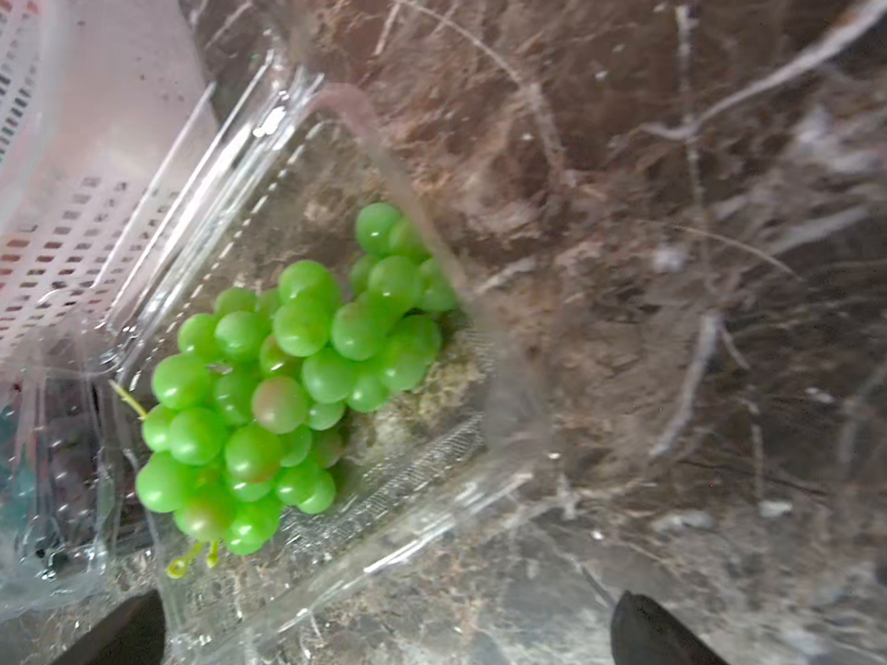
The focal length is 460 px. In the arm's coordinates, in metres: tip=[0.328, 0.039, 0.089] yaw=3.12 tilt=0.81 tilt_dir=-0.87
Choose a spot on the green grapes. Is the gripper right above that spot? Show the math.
Green grapes: pixel (272, 376)
Going straight down, the gripper lands at: (516, 534)
Error right in the picture ≈ -0.065 m
Error up in the picture ≈ 0.051 m
Picture right, in the arm's axes = (cos(yaw), sin(yaw)) = (cos(3.12), sin(3.12)) = (-1.000, 0.022)
Picture up, in the arm's axes = (-sin(yaw), cos(yaw)) = (-0.022, -1.000)
Move = error right × picture right + error up × picture up = -0.065 × (-1.000, 0.022) + 0.051 × (-0.022, -1.000) = (0.064, -0.052) m
New position = tip + move = (0.328, 0.039) + (0.064, -0.052) = (0.392, -0.013) m
Length of the move = √(0.064² + (-0.052)²) = 0.082 m
Lined up (within 0.02 m)? 0.082 ≥ 0.02, so no
